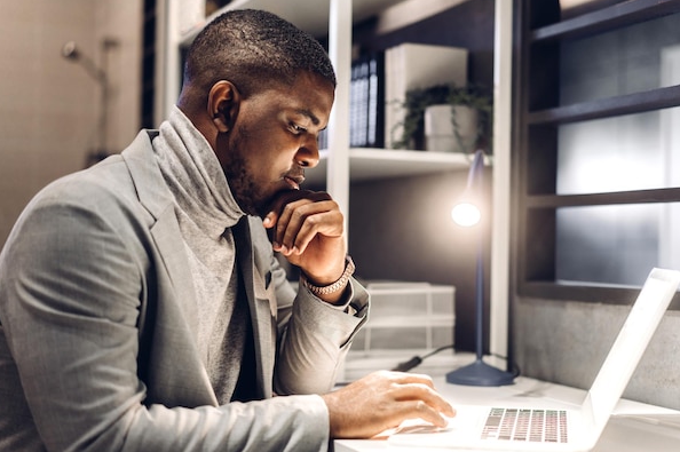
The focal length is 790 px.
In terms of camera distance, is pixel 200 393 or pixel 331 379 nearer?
pixel 200 393

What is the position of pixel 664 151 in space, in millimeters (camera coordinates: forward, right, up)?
(3228, 1328, 305)

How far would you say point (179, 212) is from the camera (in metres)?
1.18

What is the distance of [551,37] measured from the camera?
1748mm

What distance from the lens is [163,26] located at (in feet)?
8.53

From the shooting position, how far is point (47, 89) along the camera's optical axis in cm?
303

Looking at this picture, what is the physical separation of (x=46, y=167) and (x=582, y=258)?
82.2 inches

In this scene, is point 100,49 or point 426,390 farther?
point 100,49

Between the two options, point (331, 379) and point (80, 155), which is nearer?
point (331, 379)

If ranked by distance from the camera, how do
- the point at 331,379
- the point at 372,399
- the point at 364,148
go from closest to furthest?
1. the point at 372,399
2. the point at 331,379
3. the point at 364,148

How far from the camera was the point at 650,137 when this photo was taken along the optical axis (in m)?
3.25

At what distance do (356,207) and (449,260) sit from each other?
488mm

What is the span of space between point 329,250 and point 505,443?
454mm

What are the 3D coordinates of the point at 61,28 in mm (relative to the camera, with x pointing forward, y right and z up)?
(3092, -1089, 773)

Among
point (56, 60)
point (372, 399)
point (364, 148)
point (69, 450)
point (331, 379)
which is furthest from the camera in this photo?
point (56, 60)

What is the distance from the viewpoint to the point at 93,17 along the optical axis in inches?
125

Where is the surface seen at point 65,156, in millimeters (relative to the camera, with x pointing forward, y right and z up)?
(3068, -1062, 270)

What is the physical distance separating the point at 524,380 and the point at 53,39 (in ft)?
7.47

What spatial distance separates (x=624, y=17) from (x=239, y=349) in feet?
3.25

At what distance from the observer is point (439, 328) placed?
1.88 metres

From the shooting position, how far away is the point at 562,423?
1.22 m

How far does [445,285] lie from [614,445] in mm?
961

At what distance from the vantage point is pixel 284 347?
1436 millimetres
